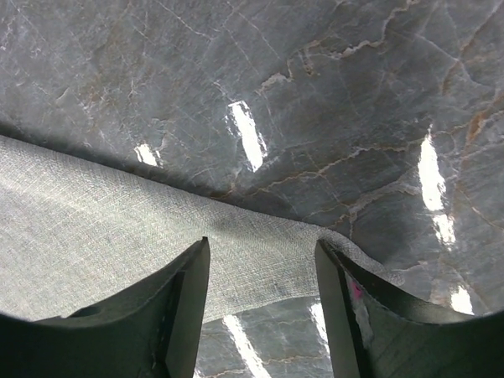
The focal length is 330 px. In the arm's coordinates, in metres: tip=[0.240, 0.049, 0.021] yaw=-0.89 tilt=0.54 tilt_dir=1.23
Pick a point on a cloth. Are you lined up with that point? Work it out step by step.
Cloth: pixel (88, 228)
Going straight down, the gripper lands at: (269, 235)
Error right in the image ≈ -0.112 m
Error up in the image ≈ -0.013 m (as if seen from straight overhead; perspective puts the point's pixel above the landing spot)
Image right, in the arm's axes = (cos(yaw), sin(yaw)) = (cos(-0.89), sin(-0.89)) = (0.629, -0.777)
Image up, in the arm's axes = (-sin(yaw), cos(yaw)) = (0.777, 0.629)
Move = error right × image right + error up × image up = -0.112 × (0.629, -0.777) + (-0.013) × (0.777, 0.629) = (-0.081, 0.079) m
Goal = tip + move = (0.240, 0.049) + (-0.081, 0.079) = (0.159, 0.128) m
Length of the move = √((-0.081)² + 0.079²) = 0.113 m
Lined up (within 0.02 m)? 0.113 ≥ 0.02, so no
